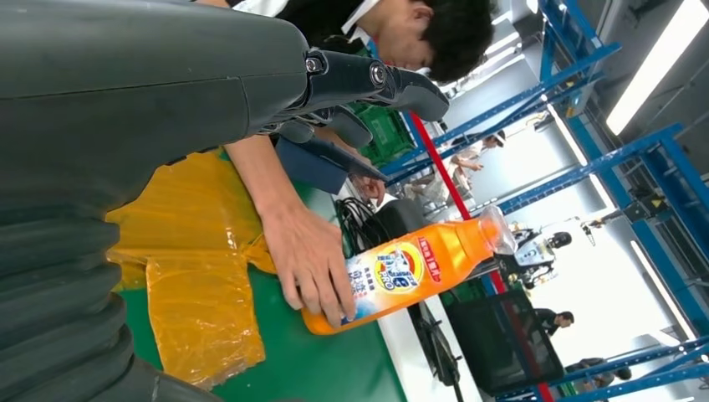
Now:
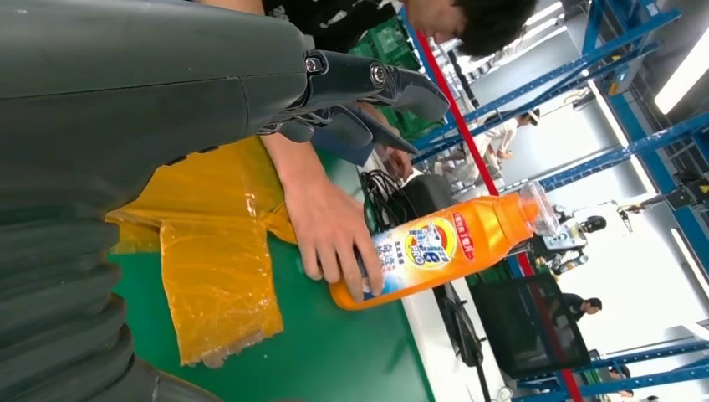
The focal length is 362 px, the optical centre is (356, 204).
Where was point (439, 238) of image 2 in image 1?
[407, 263]
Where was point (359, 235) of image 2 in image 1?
[333, 261]
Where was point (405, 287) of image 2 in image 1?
[377, 312]
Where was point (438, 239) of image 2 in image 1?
[406, 264]
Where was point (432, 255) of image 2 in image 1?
[401, 280]
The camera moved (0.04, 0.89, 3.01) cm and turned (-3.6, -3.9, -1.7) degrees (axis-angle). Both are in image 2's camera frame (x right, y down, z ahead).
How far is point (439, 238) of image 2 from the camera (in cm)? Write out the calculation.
In image 1: (407, 263)
Lens distortion: small
With the camera's turn undone = (407, 263) rotated by (3.6, 3.9, 1.7) degrees = (430, 242)
Shift in x = 430 - 439 = -9 px, too small to triangulate
Depth ≈ 45.2 cm
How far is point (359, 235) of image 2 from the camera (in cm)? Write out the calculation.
In image 1: (333, 261)
Lens distortion: small
With the camera's turn undone = (333, 261) rotated by (3.6, 3.9, 1.7) degrees = (356, 237)
Shift in x = 356 - 359 = -3 px, too small to triangulate
Depth ≈ 46.9 cm
